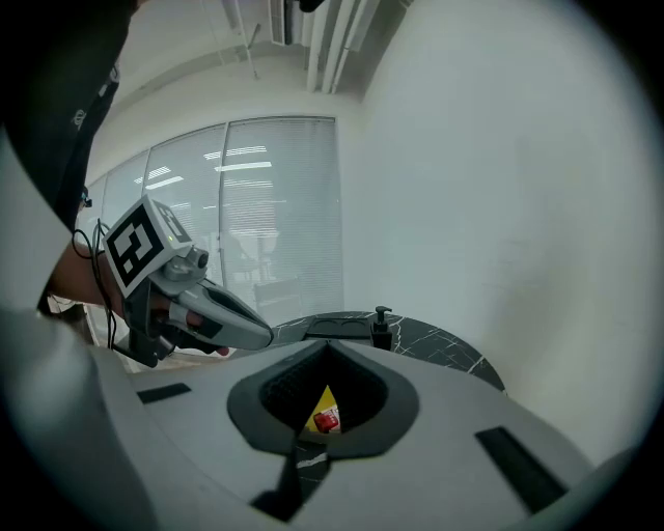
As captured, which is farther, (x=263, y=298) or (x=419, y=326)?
(x=263, y=298)

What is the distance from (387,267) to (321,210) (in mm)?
743

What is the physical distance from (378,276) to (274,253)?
87.9 centimetres

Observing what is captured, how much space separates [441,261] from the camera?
0.602m

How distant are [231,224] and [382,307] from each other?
1.357 metres

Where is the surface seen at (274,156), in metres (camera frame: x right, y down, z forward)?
(-0.521, -0.977, 1.217)

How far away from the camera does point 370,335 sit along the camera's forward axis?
1.401ft

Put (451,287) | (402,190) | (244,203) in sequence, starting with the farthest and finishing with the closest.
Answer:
(244,203)
(402,190)
(451,287)

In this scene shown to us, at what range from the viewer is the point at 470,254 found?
462mm

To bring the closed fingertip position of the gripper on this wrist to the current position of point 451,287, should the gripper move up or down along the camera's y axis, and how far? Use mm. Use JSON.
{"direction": "down", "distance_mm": 47}

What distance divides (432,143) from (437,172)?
0.158 meters

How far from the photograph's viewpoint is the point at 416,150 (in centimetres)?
67.4

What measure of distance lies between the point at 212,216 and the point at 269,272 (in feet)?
2.419

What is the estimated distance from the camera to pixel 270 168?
122.3 cm

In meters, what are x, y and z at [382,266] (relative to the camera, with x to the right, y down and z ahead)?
(0.372, 0.019, 1.122)

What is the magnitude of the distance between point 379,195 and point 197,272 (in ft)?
4.042

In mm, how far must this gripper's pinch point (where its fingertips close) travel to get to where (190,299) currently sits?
120

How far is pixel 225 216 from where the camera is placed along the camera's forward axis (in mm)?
1198

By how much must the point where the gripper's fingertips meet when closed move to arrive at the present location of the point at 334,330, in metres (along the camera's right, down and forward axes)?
(0.016, 0.158, 0.365)

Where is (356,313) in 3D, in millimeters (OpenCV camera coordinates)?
(124, 255, 766)

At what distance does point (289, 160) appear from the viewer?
1243mm

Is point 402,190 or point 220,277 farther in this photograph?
point 220,277

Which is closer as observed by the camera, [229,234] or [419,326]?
[419,326]

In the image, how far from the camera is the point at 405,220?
0.846m

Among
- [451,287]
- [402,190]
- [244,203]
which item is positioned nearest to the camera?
[451,287]

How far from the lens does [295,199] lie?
1286 millimetres

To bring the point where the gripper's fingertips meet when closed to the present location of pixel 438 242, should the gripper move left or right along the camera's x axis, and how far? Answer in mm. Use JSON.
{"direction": "right", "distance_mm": 481}
